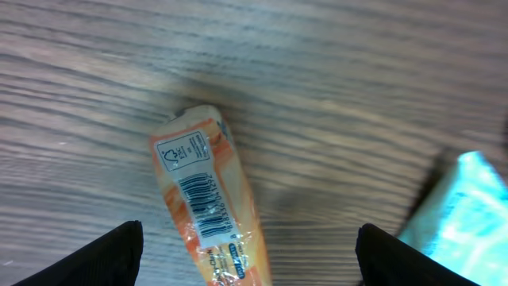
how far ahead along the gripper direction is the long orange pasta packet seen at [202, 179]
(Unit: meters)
About 0.016 m
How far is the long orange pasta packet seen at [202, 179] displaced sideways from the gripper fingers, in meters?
Left 0.020 m
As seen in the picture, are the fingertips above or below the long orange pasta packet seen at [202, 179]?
Below
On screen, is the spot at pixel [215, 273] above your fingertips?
No
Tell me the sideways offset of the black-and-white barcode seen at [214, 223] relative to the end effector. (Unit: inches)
Left 0.6 in
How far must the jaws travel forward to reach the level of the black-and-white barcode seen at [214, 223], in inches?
About 0.4 in
